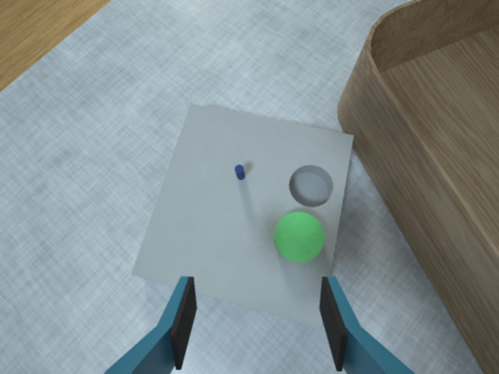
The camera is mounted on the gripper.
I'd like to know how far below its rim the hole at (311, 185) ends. 2.2 centimeters.
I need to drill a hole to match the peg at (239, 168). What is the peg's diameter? 0.8 centimeters.
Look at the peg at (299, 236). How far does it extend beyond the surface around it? 1.5 centimeters.
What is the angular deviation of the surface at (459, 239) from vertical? 0°.
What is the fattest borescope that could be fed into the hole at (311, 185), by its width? 4.1 centimeters.
